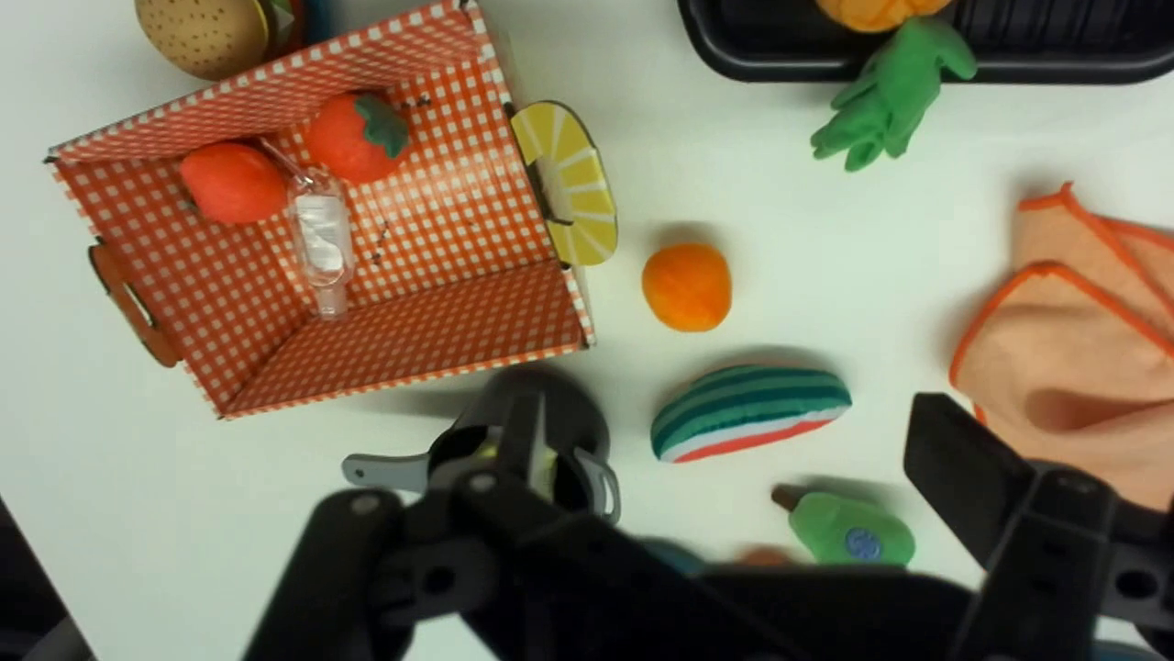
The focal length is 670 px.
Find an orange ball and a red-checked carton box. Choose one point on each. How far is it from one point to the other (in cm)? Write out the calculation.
Orange ball: at (687, 286), depth ≈ 39.1 cm
Red-checked carton box: at (449, 335), depth ≈ 40.1 cm
Gap across the image ≈ 14.3 cm
Depth gap = 40.1 − 39.1 = 1.0 cm
Distance = √(gap across the image² + depth gap²) = √(14.3² + 1.0²) = 14.3 cm
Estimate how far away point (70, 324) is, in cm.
56.4
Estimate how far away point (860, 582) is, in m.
0.094
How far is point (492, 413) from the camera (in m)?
0.428
